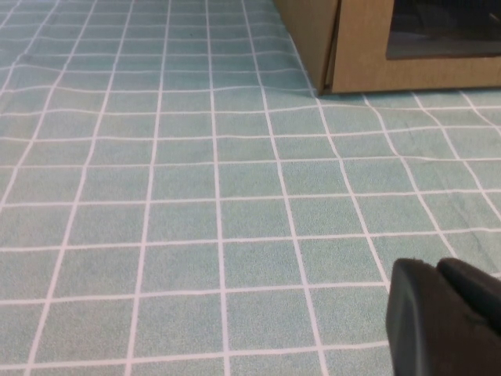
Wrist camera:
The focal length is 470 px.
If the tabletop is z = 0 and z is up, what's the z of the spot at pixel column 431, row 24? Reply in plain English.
Relative to the tabletop, the height of the spot at pixel column 431, row 24 is 61 millimeters.
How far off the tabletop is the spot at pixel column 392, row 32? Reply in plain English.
The spot at pixel column 392, row 32 is 60 millimeters above the tabletop.
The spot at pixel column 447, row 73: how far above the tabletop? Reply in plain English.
Measured up from the tabletop, the spot at pixel column 447, row 73 is at 22 millimeters.
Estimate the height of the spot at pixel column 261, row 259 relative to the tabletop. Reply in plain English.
Relative to the tabletop, the height of the spot at pixel column 261, row 259 is 0 millimeters.
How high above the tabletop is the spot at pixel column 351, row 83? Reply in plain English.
Measured up from the tabletop, the spot at pixel column 351, row 83 is at 18 millimeters.
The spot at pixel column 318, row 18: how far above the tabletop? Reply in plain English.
Measured up from the tabletop, the spot at pixel column 318, row 18 is at 59 millimeters.
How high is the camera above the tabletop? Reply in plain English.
The lens's height over the tabletop is 220 millimeters.
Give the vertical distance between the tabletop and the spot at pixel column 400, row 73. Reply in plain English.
Measured up from the tabletop, the spot at pixel column 400, row 73 is at 25 millimeters.
